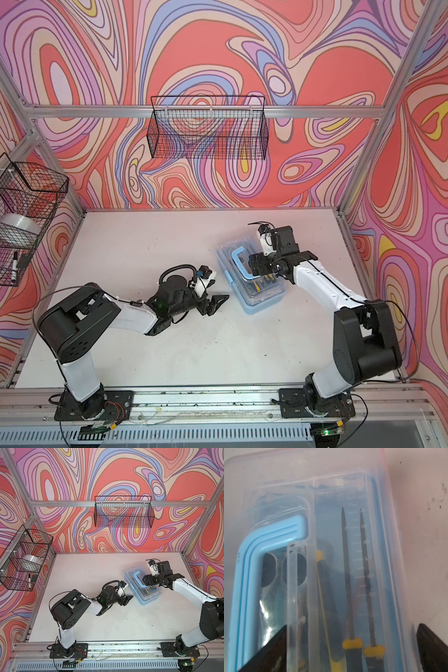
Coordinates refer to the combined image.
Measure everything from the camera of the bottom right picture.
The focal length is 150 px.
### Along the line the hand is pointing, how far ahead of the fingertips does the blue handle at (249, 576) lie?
2.3cm

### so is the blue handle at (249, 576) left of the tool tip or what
yes

